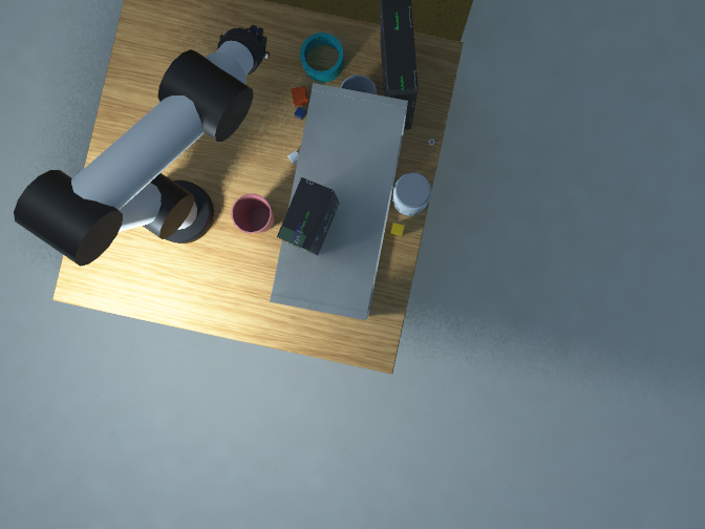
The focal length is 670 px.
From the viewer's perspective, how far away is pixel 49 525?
223.9 centimetres

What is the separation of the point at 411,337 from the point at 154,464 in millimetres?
945

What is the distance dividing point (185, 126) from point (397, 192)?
0.460 metres

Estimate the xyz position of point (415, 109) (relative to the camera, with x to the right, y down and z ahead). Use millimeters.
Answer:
(142, -346, 1490)

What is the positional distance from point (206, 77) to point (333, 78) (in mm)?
475

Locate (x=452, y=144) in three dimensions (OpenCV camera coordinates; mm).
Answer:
(337, -404, 2237)

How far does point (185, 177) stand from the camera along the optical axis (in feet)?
4.939

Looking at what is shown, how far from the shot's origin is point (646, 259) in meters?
2.191

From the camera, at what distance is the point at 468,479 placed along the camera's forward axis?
2.185 metres

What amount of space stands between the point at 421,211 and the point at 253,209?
0.370m

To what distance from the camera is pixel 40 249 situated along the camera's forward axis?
2.283m

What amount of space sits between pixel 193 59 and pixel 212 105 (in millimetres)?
86

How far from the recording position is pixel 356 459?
2205mm

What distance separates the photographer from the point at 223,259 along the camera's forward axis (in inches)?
58.79

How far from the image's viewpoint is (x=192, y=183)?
1.472 meters

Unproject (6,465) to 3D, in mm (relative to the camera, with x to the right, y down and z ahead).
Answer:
(-1140, 663, 2255)

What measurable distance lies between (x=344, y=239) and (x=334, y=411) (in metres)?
1.131

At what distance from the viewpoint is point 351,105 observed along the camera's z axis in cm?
122.8
